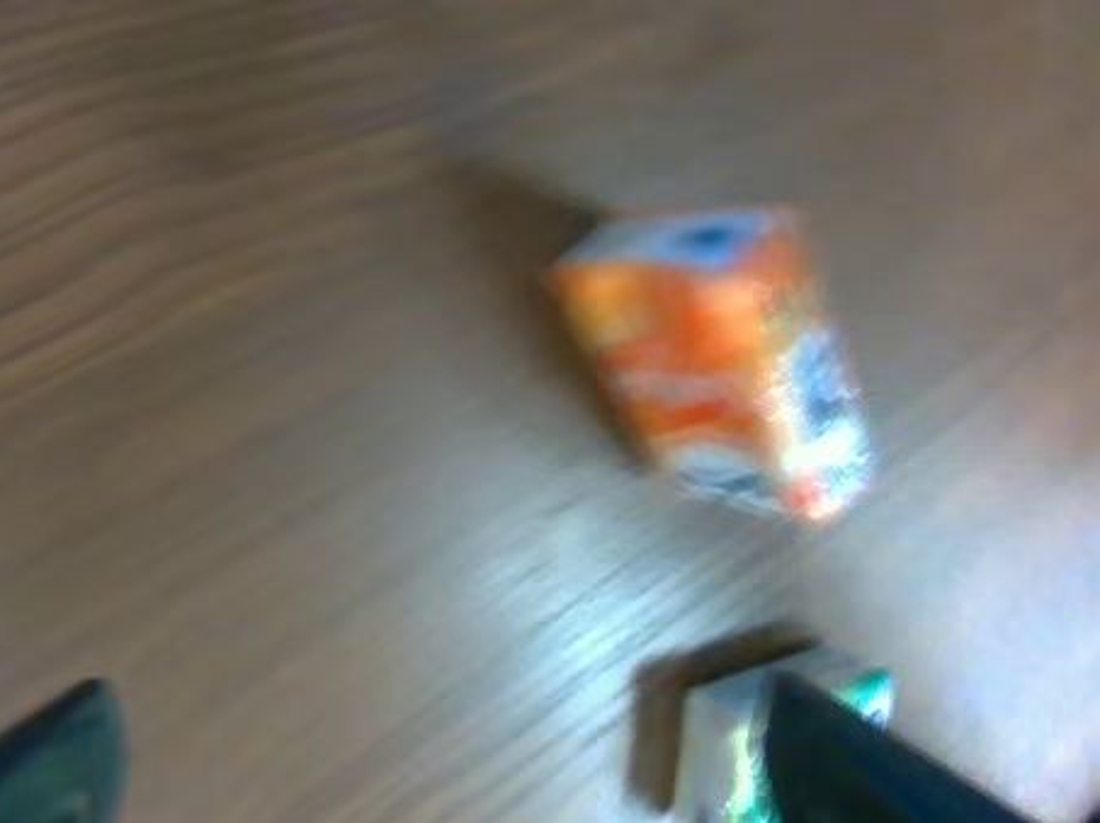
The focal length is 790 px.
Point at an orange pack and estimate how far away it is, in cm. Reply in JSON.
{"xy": [681, 287], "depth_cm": 16.6}
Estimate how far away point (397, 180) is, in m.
0.171
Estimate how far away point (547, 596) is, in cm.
21.6
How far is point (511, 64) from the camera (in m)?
0.178
